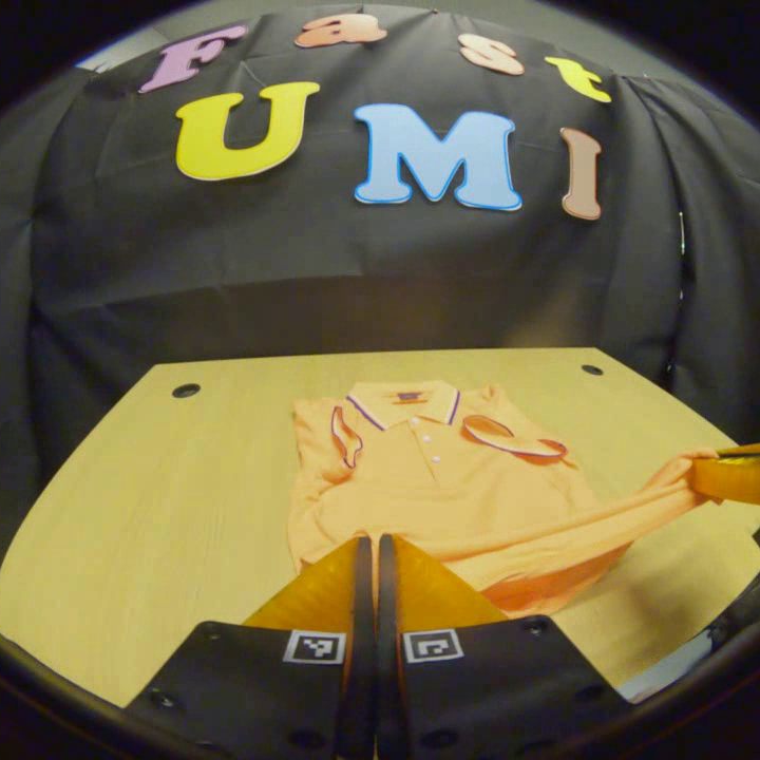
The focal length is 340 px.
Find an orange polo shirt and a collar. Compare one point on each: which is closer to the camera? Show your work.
Orange polo shirt: pixel (431, 468), depth ≈ 40.5 cm
Collar: pixel (388, 402), depth ≈ 54.6 cm
Compare the depths: 40.5 < 54.6
Closer to the camera: orange polo shirt
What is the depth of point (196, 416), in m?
0.524
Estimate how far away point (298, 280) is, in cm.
68.6
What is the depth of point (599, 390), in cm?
59.9
